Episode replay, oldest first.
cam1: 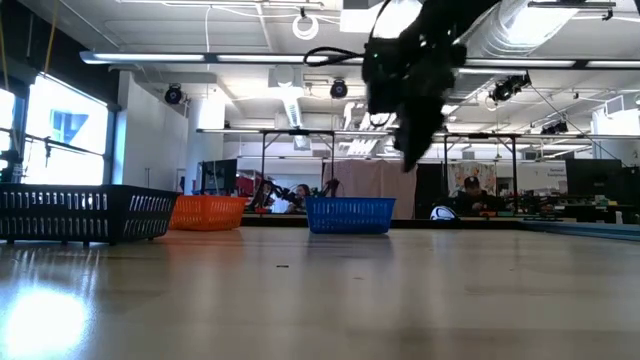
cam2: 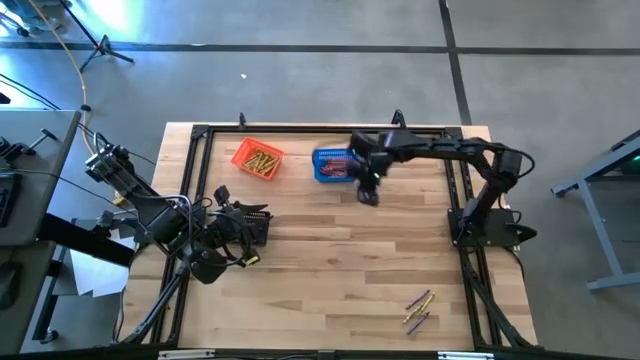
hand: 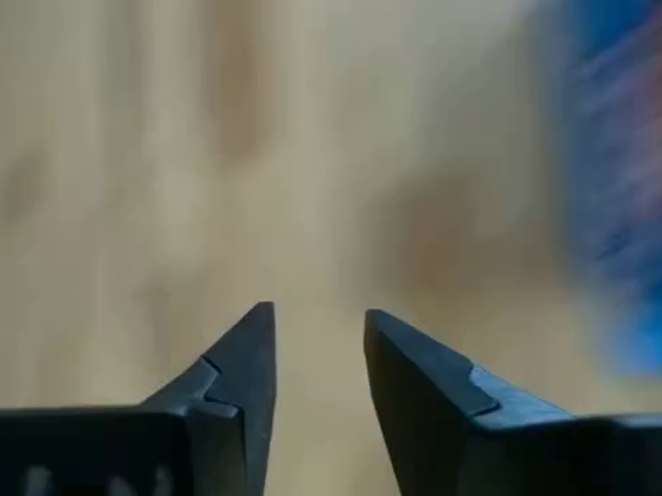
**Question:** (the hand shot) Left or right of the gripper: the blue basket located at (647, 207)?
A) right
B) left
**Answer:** A)

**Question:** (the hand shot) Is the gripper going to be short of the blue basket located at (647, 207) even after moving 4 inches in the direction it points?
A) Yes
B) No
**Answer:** B)

